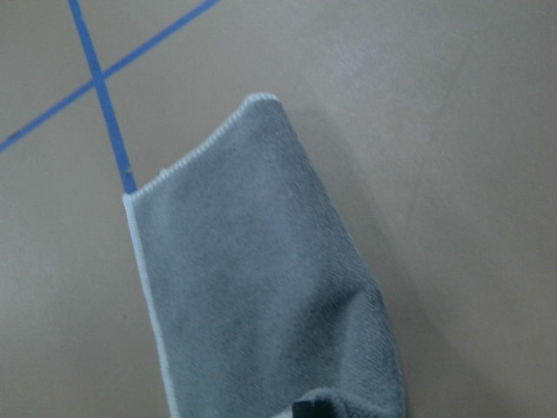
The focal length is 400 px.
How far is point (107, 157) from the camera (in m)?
0.302
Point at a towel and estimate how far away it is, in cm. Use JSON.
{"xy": [271, 326], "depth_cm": 21.1}
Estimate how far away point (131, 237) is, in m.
0.267
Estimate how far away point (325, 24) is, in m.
0.279
